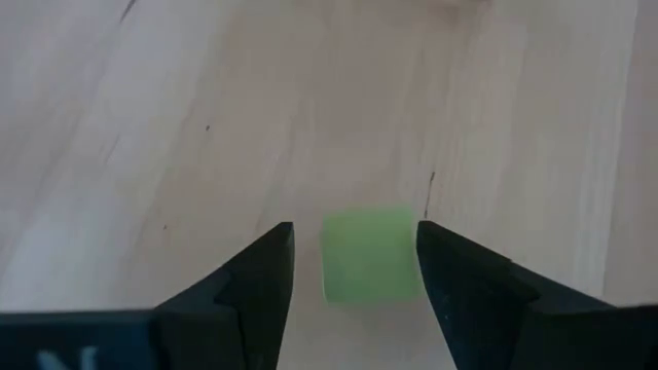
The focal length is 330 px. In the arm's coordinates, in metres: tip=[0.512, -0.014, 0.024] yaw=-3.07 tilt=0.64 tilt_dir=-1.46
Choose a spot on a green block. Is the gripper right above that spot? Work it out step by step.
Green block: pixel (371, 273)
Where the gripper would land: (358, 247)
Offset right in the picture ≈ 0.004 m
Offset up in the picture ≈ -0.010 m
Picture right, in the arm's axes = (cos(yaw), sin(yaw)) = (cos(-3.07), sin(-3.07)) = (-0.997, -0.072)
Picture up, in the arm's axes = (-sin(yaw), cos(yaw)) = (0.072, -0.997)
Move = offset right × picture right + offset up × picture up = 0.004 × (-0.997, -0.072) + (-0.010) × (0.072, -0.997) = (-0.005, 0.010) m
Target = tip + move = (0.512, -0.014) + (-0.005, 0.010) = (0.507, -0.004) m
Distance to move = √((-0.005)² + 0.010²) = 0.011 m
Lined up (within 0.02 m)? 0.011 < 0.02, so yes
